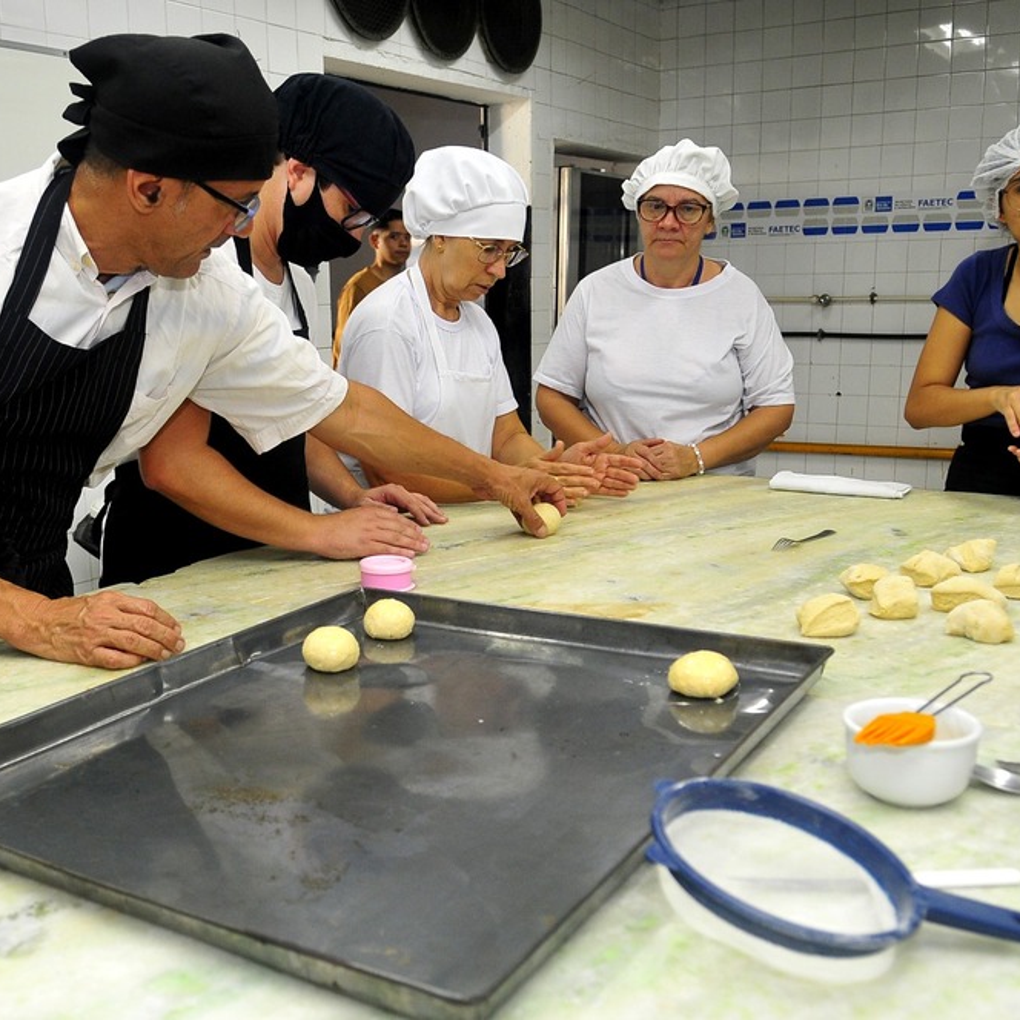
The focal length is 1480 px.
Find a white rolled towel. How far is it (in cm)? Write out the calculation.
Pixel: (837, 486)
Opposite edges: (770, 481), (910, 490)
Span in the image = √((910 - 770)² + (490 - 481)²) = 140 px
Actual span ≈ 25.5 cm
Distance = focal length · actual span / span in the image = 1480 · 25.5 / 140 = 269.6 cm
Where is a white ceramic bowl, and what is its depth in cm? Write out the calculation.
Pixel: (914, 761)
Opposite edges: (848, 748), (974, 762)
Span in the image = √((974 - 848)² + (762 - 748)²) = 127 px
Actual span ≈ 11.9 cm
Distance = focal length · actual span / span in the image = 1480 · 11.9 / 127 = 138.7 cm
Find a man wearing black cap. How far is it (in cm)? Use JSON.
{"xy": [63, 367], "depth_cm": 186.3}
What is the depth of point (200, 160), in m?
1.737
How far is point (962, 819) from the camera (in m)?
1.379
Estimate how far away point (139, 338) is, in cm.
193.8
